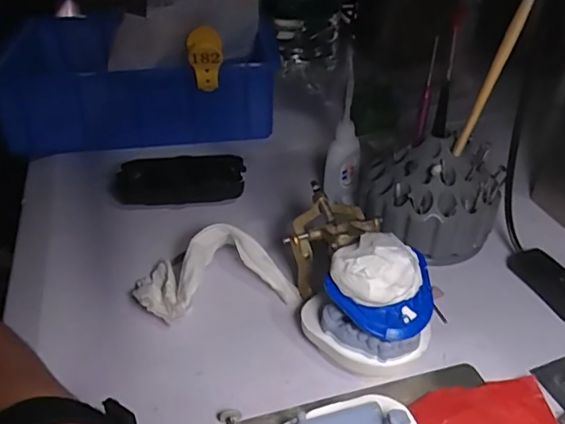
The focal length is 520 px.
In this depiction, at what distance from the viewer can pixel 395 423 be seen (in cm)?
26.7

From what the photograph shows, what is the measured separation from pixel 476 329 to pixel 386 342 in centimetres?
11.3

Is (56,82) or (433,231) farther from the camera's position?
(56,82)

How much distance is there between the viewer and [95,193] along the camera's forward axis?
48.0cm

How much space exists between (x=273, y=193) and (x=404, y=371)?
21.0cm

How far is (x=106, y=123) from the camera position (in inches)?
22.85

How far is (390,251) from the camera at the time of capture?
29.3 cm

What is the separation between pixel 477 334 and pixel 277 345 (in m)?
0.15

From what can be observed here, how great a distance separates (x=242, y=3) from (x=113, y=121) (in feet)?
0.63

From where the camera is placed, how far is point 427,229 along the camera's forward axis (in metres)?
0.39

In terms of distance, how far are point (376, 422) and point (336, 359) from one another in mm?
50

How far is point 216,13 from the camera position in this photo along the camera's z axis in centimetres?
53.5

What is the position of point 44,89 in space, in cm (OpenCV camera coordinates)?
(-24.1, -12.4, 52.1)

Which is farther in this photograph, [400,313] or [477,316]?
[477,316]

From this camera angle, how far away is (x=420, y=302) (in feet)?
1.01

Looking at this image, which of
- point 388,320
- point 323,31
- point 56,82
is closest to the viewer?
point 388,320

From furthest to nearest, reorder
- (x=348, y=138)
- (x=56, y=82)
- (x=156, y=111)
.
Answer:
(x=156, y=111)
(x=56, y=82)
(x=348, y=138)

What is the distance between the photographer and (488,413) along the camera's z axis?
30.2cm

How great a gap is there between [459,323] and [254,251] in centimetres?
15.4

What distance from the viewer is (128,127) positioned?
1.961 ft

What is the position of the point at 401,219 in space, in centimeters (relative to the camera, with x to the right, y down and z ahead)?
(8.8, 0.6, 38.7)

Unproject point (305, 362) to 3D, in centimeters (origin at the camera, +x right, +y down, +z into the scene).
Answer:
(1.5, 9.6, 33.2)

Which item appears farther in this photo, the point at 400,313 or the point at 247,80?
the point at 247,80
